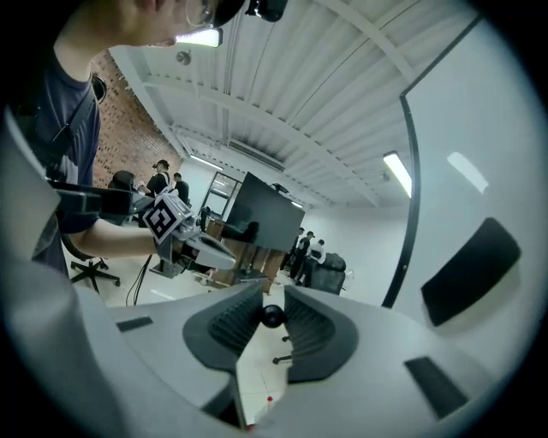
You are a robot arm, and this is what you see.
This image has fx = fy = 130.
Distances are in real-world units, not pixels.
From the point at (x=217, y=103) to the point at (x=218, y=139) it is 158.3cm.
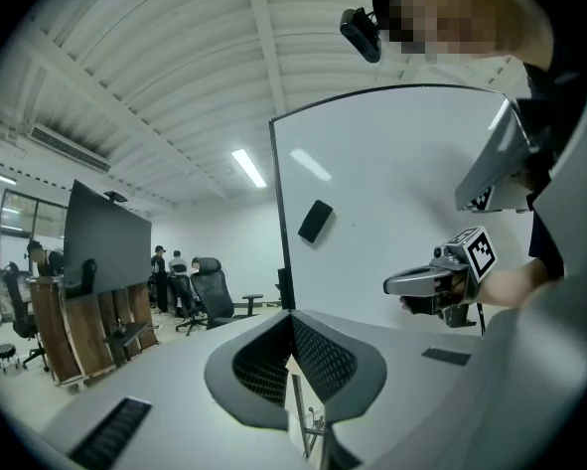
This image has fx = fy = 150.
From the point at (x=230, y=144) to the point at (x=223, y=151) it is 21.9cm.
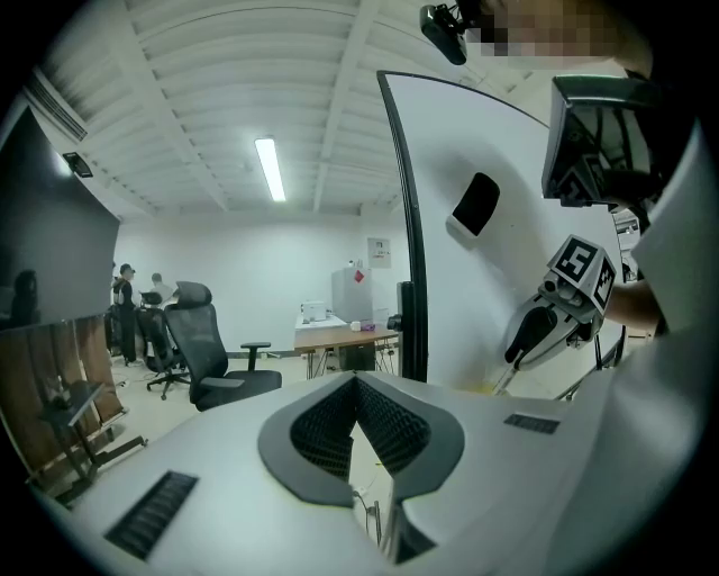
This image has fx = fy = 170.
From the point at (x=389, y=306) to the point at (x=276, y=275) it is 224.0cm.
